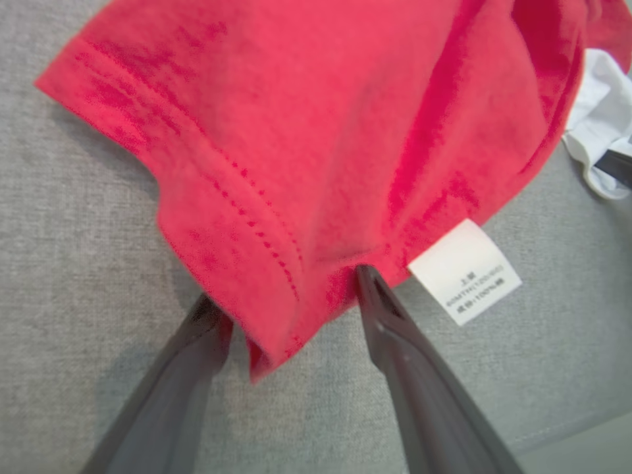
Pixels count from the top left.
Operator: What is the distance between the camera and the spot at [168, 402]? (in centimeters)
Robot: Depth: 6.1 centimeters.
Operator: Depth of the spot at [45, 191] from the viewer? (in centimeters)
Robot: It's 9.1 centimeters away.
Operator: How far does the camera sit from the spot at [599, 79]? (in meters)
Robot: 0.182 meters or so.
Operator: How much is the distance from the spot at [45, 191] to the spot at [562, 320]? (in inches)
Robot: Best guess: 9.6 inches.
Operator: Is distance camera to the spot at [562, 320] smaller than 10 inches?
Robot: yes
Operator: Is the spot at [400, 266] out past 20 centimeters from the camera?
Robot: no
